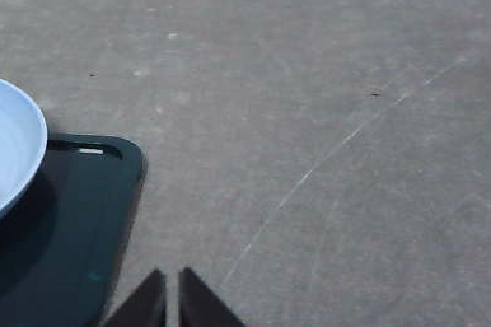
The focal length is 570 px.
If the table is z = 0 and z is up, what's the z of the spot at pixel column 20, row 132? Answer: 0.7in.
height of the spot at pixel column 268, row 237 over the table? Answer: 0.0in.
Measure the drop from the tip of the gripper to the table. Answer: 4.6in.
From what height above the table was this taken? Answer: 8.2in.
